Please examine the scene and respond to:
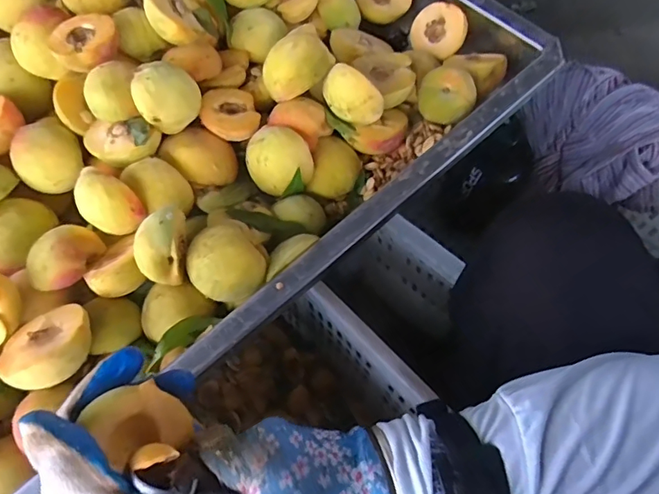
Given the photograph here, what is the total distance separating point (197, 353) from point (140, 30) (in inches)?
11.87

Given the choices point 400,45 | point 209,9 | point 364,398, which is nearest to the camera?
point 209,9

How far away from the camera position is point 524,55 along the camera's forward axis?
19.59 inches

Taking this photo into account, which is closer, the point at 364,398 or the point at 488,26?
the point at 488,26

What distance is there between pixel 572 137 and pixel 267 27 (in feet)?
1.444

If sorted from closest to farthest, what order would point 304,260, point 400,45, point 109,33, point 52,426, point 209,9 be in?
point 52,426, point 304,260, point 109,33, point 209,9, point 400,45

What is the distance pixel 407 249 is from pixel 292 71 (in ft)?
0.963

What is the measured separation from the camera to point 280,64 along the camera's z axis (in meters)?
0.435

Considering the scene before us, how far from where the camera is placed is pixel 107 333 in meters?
0.386

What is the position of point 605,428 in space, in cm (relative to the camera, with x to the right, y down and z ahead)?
(15.2, 10.0, 27.3)

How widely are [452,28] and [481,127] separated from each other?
14.7 centimetres

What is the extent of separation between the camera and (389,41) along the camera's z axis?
545 mm

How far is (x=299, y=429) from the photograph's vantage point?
0.966ft

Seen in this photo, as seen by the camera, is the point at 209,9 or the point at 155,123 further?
the point at 209,9

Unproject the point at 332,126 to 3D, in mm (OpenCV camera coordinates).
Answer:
(3, -109, 449)

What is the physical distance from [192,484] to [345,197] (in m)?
0.282

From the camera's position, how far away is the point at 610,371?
29.3 centimetres

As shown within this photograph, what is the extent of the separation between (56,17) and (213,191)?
220mm

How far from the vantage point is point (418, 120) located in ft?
1.601

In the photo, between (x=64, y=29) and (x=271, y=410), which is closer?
(x=64, y=29)

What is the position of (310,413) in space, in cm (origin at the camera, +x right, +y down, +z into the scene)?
(-2.6, 23.4, 69.1)

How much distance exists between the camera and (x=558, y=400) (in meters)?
0.288

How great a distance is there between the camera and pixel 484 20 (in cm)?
51.2
